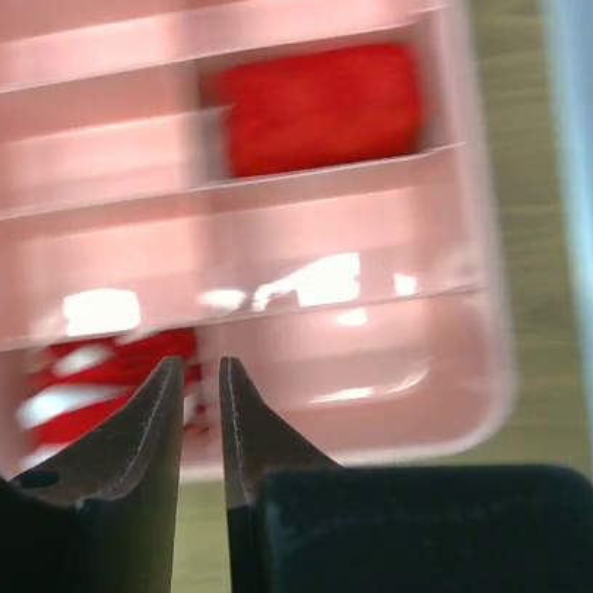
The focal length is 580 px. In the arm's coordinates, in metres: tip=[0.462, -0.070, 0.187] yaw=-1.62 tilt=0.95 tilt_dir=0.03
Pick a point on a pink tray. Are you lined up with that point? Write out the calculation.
Pink tray: pixel (79, 211)
Spot straight below the gripper: (247, 352)
Offset right in the picture ≈ -0.082 m
Offset up in the picture ≈ 0.073 m
Picture right, in the arm's axes = (cos(yaw), sin(yaw)) = (cos(-1.62), sin(-1.62)) = (-0.049, -0.999)
Picture up, in the arm's axes = (-sin(yaw), cos(yaw)) = (0.999, -0.049)
Move = offset right × picture right + offset up × picture up = -0.082 × (-0.049, -0.999) + 0.073 × (0.999, -0.049) = (0.077, 0.078) m
Goal = tip + move = (0.462, -0.070) + (0.077, 0.078) = (0.539, 0.008) m
Distance to move = √(0.077² + 0.078²) = 0.110 m
Lined up (within 0.02 m)? 0.110 ≥ 0.02, so no
